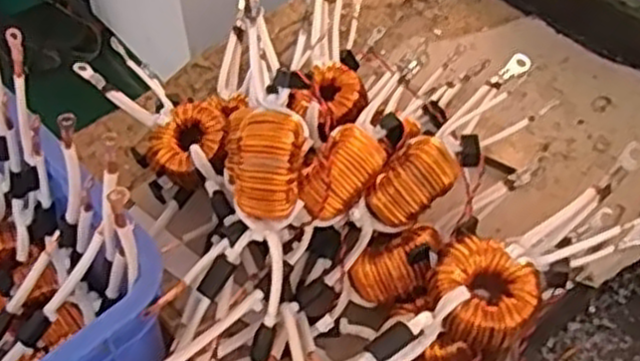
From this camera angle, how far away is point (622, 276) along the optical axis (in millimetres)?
657

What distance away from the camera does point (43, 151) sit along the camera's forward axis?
59.4 centimetres

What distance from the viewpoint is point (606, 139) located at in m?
0.771

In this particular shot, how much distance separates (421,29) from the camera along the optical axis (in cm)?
90.0

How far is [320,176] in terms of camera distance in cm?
60.9

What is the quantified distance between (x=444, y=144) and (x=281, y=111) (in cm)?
16.3

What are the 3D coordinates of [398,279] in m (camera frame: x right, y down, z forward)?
(0.062, 0.080, 0.622)

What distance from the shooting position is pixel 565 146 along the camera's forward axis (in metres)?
0.776

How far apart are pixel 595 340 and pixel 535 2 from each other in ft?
1.329

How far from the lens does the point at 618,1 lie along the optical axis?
82.2 centimetres

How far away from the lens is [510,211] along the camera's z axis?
732 mm

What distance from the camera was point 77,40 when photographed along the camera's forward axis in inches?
70.80

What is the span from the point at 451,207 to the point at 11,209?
0.408 meters

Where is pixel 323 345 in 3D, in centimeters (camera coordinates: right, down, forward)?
(0.2, 13.8, 64.0)

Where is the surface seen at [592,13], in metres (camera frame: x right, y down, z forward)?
(0.292, -0.181, 0.834)
